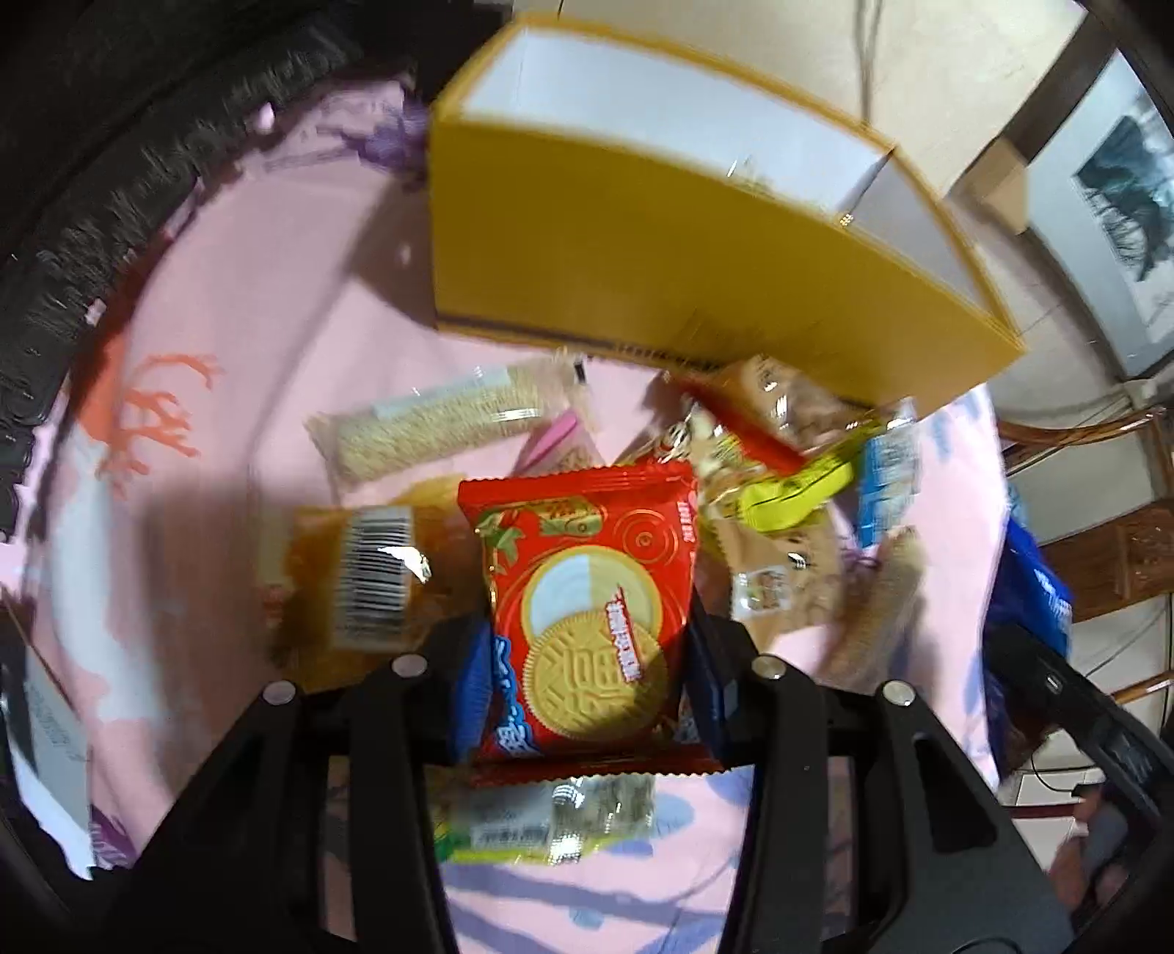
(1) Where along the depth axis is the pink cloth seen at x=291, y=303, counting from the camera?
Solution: approx. 0.201 metres
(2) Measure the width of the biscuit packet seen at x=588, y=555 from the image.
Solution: approx. 0.043 metres
